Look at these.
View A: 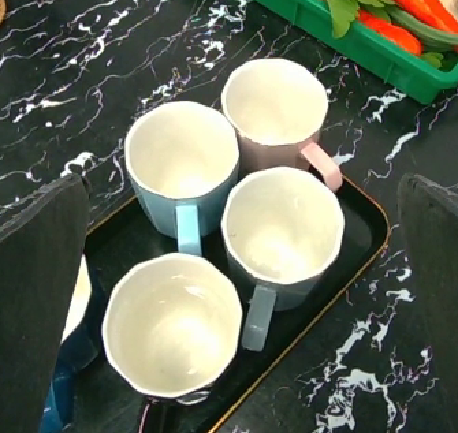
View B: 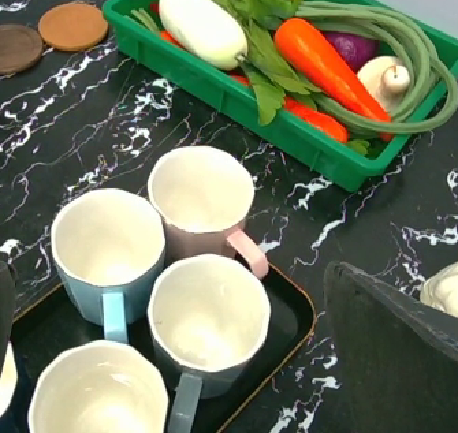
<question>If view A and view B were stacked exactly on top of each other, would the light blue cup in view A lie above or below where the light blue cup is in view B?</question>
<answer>above</answer>
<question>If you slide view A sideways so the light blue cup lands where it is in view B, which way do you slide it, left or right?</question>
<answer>left</answer>
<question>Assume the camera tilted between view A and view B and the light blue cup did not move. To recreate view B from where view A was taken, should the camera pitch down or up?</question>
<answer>up</answer>
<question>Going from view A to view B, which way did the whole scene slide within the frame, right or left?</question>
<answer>left</answer>
